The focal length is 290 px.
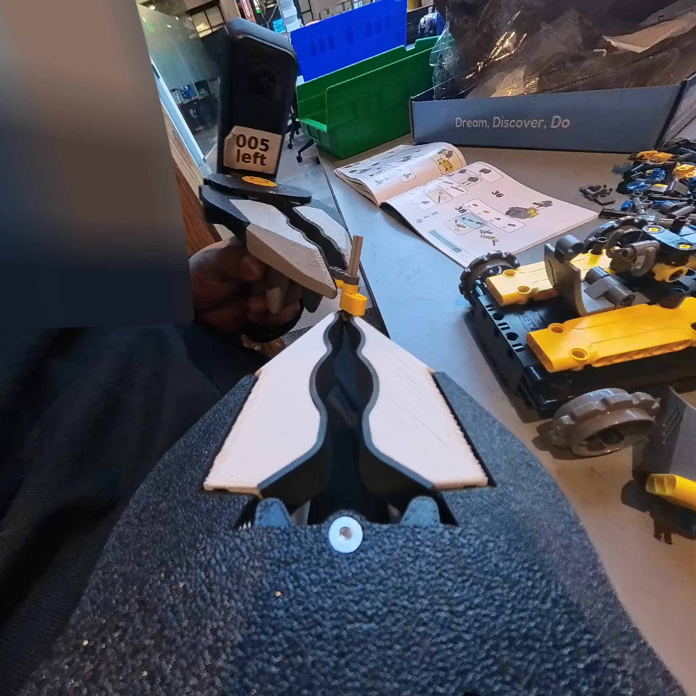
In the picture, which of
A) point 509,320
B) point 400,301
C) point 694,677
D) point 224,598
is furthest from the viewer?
point 400,301

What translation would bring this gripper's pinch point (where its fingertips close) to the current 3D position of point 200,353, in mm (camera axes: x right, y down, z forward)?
(-95, 17, 36)

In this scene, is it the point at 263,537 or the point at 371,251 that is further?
the point at 371,251

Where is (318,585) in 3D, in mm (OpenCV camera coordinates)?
(-5, 37, 45)

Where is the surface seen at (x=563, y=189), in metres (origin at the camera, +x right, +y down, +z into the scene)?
(0.216, -0.159, 0.292)

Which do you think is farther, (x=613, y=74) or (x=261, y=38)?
(x=613, y=74)

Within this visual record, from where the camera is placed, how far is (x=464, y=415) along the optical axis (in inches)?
3.20

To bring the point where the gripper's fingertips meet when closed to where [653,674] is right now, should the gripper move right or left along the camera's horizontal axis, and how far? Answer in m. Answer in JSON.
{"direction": "right", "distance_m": 0.043}

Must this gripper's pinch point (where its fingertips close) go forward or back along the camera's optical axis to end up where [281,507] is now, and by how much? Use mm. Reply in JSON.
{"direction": "back", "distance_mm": 94}

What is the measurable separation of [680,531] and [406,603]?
0.141 m

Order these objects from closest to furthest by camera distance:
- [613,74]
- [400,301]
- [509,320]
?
[509,320] < [400,301] < [613,74]

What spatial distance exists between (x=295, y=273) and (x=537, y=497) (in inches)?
5.03

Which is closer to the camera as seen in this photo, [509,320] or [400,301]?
[509,320]

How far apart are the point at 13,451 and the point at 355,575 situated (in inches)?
4.82

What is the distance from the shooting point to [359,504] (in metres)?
0.148

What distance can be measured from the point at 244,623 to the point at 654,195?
0.374 metres

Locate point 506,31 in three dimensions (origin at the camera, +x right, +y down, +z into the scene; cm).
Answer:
(20.0, -39.8, 36.8)

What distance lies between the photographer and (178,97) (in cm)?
417.3

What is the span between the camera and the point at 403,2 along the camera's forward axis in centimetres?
66.1

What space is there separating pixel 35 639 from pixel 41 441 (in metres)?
0.056

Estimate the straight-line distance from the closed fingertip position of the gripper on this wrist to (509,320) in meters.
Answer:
0.089

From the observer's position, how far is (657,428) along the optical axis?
0.403ft

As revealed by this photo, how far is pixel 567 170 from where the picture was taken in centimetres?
31.4

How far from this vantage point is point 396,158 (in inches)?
16.56

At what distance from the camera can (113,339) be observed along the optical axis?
15.0cm

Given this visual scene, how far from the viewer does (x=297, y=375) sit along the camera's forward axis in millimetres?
95

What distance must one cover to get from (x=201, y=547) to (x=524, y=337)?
159mm
